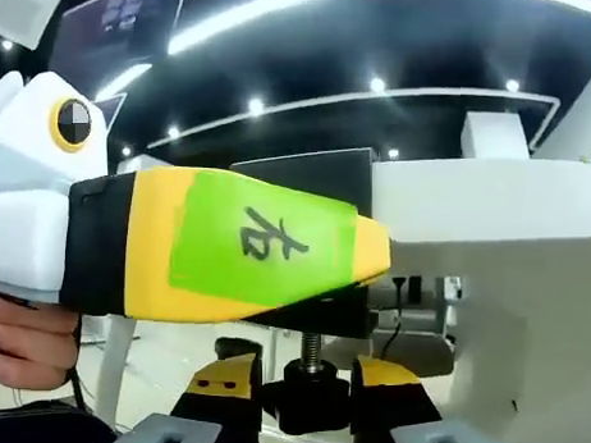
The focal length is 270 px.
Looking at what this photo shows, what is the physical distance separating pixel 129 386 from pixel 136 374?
0.172 meters

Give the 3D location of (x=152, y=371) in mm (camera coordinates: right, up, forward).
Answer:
(-922, -944, 1352)

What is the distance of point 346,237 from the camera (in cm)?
4.9

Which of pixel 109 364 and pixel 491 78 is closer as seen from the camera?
pixel 109 364

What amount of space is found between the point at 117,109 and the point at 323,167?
80.4cm

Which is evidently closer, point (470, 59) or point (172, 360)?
point (172, 360)

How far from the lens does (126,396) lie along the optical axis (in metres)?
0.966

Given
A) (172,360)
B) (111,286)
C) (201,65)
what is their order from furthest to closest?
(201,65) → (172,360) → (111,286)

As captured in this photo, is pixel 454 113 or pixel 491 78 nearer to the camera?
pixel 491 78

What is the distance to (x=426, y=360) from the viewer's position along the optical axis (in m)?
0.750

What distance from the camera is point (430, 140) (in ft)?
11.801

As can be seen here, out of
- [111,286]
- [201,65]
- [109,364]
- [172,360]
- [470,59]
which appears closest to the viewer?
[111,286]

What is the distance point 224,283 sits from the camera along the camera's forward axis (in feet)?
0.135

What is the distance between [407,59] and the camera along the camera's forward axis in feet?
7.914

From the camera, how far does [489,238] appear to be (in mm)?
59

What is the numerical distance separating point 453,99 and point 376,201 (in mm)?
3631

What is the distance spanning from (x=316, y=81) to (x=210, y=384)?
337.7cm

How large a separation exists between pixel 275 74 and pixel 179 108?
159.4cm

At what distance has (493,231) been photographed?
5.9 centimetres

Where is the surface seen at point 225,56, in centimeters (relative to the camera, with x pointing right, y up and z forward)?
(-82.8, 190.5, 264.9)

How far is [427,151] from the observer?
12.329ft

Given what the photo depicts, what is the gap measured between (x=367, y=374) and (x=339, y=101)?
3.526 m

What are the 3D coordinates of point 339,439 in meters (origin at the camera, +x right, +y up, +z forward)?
(0.165, -0.879, 0.817)
